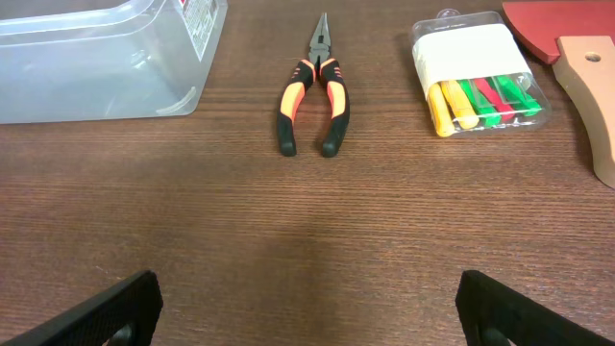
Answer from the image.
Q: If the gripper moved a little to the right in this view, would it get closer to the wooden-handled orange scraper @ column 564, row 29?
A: yes
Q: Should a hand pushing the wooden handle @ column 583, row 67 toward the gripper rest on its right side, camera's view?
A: yes
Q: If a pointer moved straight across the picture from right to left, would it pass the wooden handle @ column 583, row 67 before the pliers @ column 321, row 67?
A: yes
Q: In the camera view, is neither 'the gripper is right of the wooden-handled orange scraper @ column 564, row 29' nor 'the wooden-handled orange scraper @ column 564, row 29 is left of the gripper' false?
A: no
